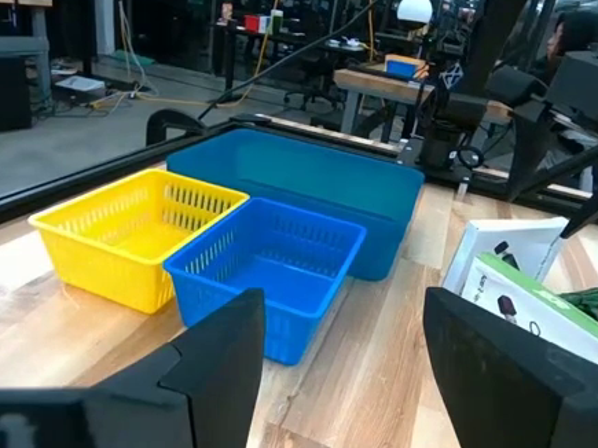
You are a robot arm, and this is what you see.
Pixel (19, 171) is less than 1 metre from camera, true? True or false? false
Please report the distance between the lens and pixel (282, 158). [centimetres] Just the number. 60
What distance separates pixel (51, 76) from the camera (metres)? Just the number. 3.71
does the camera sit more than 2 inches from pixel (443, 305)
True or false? true
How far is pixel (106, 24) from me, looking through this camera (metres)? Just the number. 4.20
